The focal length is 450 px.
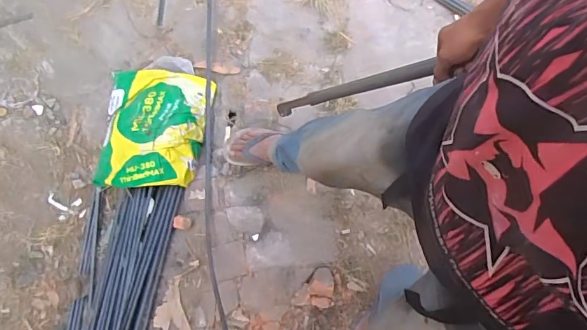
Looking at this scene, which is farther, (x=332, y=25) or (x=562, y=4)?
(x=332, y=25)

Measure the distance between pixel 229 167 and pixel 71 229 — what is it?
476 mm

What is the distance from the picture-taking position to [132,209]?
125.7 cm

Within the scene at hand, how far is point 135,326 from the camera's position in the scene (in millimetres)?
1191

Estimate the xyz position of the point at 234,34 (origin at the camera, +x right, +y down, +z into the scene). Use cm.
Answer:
(-18.7, -41.4, 142.4)

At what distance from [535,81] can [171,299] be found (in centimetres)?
115.0

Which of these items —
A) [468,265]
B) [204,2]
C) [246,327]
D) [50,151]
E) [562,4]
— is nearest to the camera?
[562,4]

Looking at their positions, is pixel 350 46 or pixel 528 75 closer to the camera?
pixel 528 75

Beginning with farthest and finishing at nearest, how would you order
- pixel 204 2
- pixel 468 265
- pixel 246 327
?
pixel 204 2 → pixel 246 327 → pixel 468 265

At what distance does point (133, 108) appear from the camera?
1.293 metres

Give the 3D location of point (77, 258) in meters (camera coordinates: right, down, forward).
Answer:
(-0.601, 0.262, 1.253)

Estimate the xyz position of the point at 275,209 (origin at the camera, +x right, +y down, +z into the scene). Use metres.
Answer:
(-0.050, 0.127, 1.275)

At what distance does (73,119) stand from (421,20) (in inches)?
44.59

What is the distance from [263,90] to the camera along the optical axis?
53.77 inches

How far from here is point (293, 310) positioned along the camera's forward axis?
119.9 cm

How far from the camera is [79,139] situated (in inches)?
52.59

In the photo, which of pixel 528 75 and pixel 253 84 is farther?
pixel 253 84

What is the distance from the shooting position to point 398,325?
0.676 metres

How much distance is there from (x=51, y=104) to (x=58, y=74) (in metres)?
0.100

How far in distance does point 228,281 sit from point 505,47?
1.084m

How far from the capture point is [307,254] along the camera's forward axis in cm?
124.5

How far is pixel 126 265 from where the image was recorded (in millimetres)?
1233

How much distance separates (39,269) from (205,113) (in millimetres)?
627
